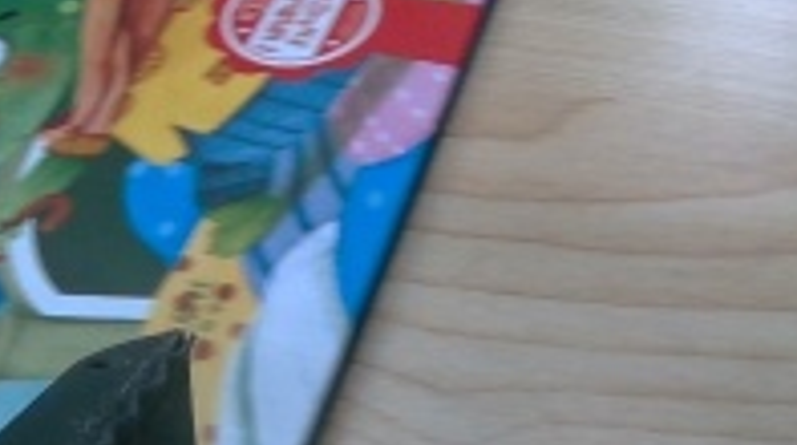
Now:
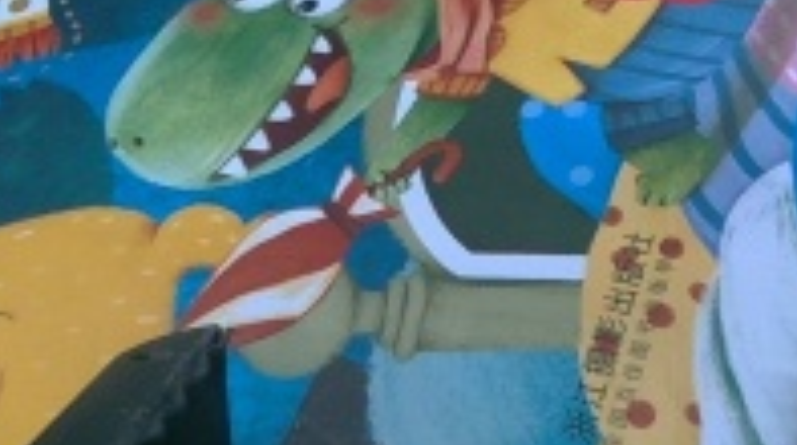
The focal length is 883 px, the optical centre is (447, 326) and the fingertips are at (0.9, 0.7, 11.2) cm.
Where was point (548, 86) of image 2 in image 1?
[156, 149]
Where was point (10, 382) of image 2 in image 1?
out of view
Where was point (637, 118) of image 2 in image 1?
[224, 179]
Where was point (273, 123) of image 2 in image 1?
out of view
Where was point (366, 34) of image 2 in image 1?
[12, 94]
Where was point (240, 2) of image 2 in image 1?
out of view
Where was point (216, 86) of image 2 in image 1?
out of view
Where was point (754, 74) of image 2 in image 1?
[326, 145]
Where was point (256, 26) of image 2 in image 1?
out of view
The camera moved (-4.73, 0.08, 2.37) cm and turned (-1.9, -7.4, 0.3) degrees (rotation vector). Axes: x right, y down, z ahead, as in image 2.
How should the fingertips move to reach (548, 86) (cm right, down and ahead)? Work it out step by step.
Same point in image 1: (156, 149)
Lens distortion: small
Without the rotation = (156, 149) rotated by (1.9, 7.4, -0.3) degrees = (275, 126)
Shift in x = 275 - 548 = -273 px
Pixels from centre = 275 - 447 = -172 px
Depth = (focal length × move right - pixels from centre × move ahead) / shift = (883 × (-4.73) - (-172) × 2.37) / (-273) = (-4176.59 - (-407.64)) / (-273) = -3768.95 / (-273) = 13.8 cm
Right of the camera = (x - centre x) × depth / focal length = (548 - 447) × 13.8 / 883 = 1.6 cm
Down from the camera = (y - centre y) × depth / focal length = (86 - 326) × 13.8 / 883 = -3.8 cm
From the fingertips = (right, down, depth) - fingertips = (1.6, -3.8, 13.8) - (0.9, 0.7, 11.2) = (0.7, -4.5, 2.6) cm
Between the fingers? no
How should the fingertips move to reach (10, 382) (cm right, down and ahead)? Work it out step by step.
Same point in image 1: out of view, so can't triangulate
Depth by eye ≈ 12.7 cm
Right of the camera = (x - centre x) × depth / focal length = (10 - 447) × 12.7 / 883 = -6.3 cm
Down from the camera = (y - centre y) × depth / focal length = (382 - 326) × 12.7 / 883 = 0.8 cm
From the fingertips = (right, down, depth) - fingertips = (-6.3, 0.8, 12.7) - (0.9, 0.7, 11.2) = (-7.2, 0.1, 1.5) cm
Between the fingers? no
